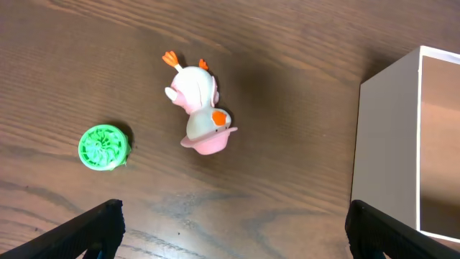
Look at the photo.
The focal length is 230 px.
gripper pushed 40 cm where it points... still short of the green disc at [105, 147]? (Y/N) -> N
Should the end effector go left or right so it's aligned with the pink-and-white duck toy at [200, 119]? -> Left
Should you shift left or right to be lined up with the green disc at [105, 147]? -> Left
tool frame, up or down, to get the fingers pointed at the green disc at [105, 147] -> Down
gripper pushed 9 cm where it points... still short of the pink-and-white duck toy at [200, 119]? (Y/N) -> Y
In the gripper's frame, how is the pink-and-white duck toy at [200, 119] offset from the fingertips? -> Left 3.4 cm, down 2.9 cm, forward 16.2 cm
